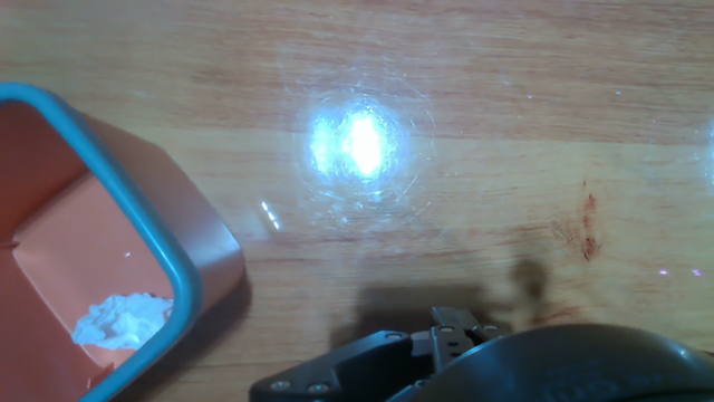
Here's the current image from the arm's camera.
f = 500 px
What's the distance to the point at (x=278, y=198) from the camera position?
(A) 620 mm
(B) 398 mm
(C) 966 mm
B
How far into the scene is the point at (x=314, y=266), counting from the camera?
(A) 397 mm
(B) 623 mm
A
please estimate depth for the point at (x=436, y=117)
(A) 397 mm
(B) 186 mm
A
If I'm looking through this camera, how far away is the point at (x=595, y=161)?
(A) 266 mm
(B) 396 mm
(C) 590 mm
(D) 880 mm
B
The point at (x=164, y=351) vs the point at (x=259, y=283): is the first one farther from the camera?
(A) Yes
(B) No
B
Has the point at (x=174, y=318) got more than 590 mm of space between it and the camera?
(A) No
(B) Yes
A
